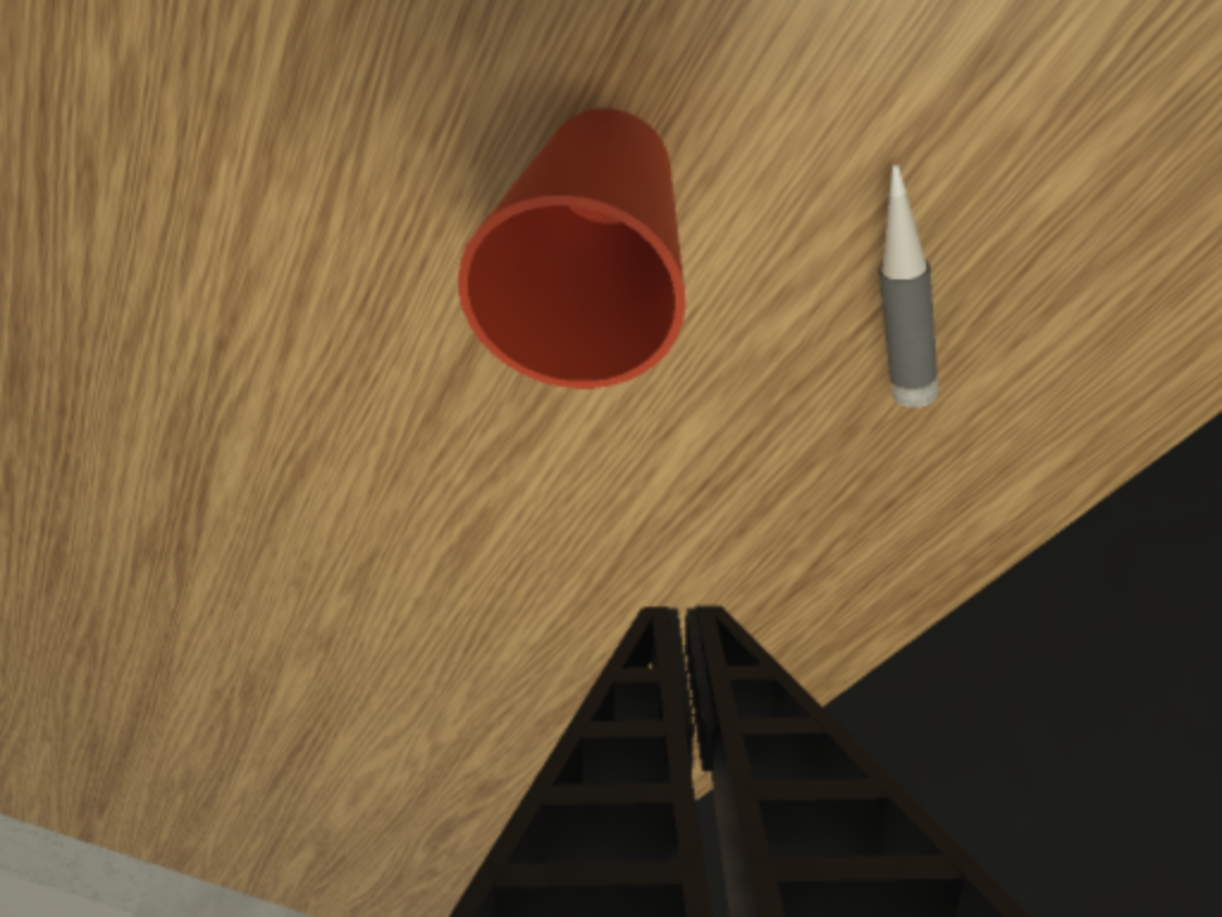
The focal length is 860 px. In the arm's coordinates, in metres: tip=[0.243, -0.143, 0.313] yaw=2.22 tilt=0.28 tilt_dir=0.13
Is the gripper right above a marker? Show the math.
Marker: at (908, 304)
Where the gripper would land: (719, 45)
Gap right in the picture: about 0.077 m
Gap up in the picture: about -0.089 m
Picture right, in the arm's axes = (cos(yaw), sin(yaw)) = (cos(2.22), sin(2.22)) = (-0.605, 0.797)
Picture up, in the arm's axes = (-sin(yaw), cos(yaw)) = (-0.797, -0.605)
Move = gap right * picture right + gap up * picture up = 0.077 * (-0.605, 0.797) + (-0.089) * (-0.797, -0.605) = (0.024, 0.115) m
Target = tip + move = (0.243, -0.143) + (0.024, 0.115) = (0.267, -0.028) m
Distance to move = sqrt(0.024^2 + 0.115^2) = 0.117 m
Lined up (within 0.02 m)? 0.117 >= 0.02, so no
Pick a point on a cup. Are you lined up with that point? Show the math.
Cup: at (581, 263)
Where the gripper would land: (719, 45)
Gap right in the picture: about -0.045 m
Gap up in the picture: about -0.071 m
Picture right, in the arm's axes = (cos(yaw), sin(yaw)) = (cos(2.22), sin(2.22)) = (-0.605, 0.797)
Picture up, in the arm's axes = (-sin(yaw), cos(yaw)) = (-0.797, -0.605)
Move = gap right * picture right + gap up * picture up = -0.045 * (-0.605, 0.797) + (-0.071) * (-0.797, -0.605) = (0.084, 0.007) m
Target = tip + move = (0.243, -0.143) + (0.084, 0.007) = (0.327, -0.136) m
Distance to move = sqrt(0.084^2 + 0.007^2) = 0.084 m
Lined up (within 0.02 m)? 0.084 >= 0.02, so no
